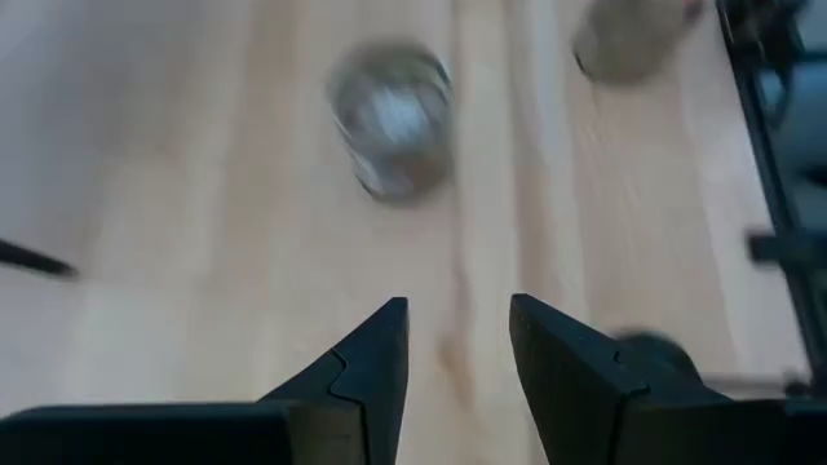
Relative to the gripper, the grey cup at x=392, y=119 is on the left.
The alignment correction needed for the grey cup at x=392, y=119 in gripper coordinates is 0.03 m to the left and 0.04 m up.
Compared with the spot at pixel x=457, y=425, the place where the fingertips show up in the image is higher.
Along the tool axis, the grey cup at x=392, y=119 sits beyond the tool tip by 0.16 m.
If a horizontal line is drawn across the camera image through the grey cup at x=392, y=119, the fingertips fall below it.
